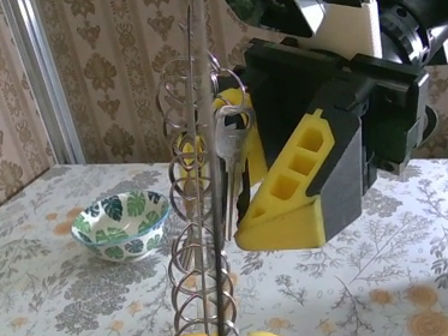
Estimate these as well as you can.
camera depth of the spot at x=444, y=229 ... 0.535 meters
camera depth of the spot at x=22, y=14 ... 0.825 meters
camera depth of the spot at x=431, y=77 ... 0.696 meters
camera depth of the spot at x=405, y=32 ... 0.242 meters
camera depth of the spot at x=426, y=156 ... 0.754 meters
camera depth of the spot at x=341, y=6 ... 0.207 meters
